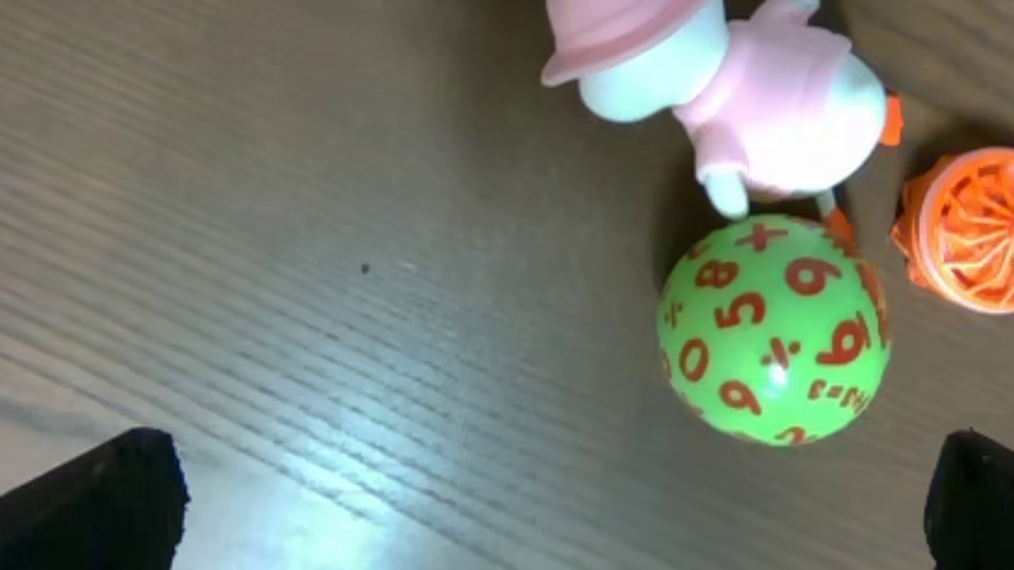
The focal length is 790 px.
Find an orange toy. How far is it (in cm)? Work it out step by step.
Position in the image: (986, 231)
Endpoints: (984, 151), (984, 311)
Size in pixels = 311 − 151 = 160 px
Real size ≈ 5.1 cm
Depth = focal length × real size ÷ size in pixels = 790 × 5.1 ÷ 160 = 25.2 cm
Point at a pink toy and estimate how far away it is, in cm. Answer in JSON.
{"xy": [787, 112], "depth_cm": 22.2}
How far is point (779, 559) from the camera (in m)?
0.269
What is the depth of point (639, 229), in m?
0.264
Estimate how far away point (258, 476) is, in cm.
25.8
